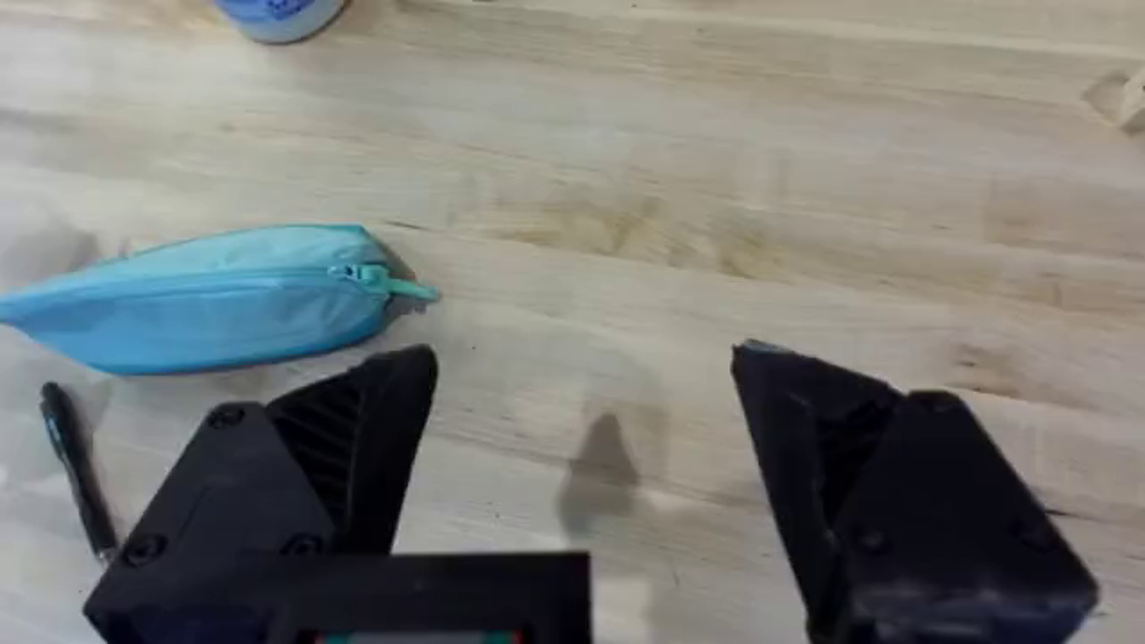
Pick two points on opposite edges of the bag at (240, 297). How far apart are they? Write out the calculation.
Physical size ≈ 22.8 cm
Edges: (20, 329), (388, 277)
Size in the image = √((388 − 20)² + (329 − 277)²) = 372 px
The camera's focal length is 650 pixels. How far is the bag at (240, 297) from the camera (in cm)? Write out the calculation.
Distance from the camera = focal length × physical size ÷ size in the image = 650 × 22.8 ÷ 372 = 39.8 cm
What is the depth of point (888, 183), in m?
0.408
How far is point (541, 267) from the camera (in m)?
0.428
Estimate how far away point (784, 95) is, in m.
0.435
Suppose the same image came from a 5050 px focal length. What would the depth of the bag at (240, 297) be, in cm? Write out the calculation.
Distance from the camera = focal length × physical size ÷ size in the image = 5050 × 22.8 ÷ 372 = 309.5 cm
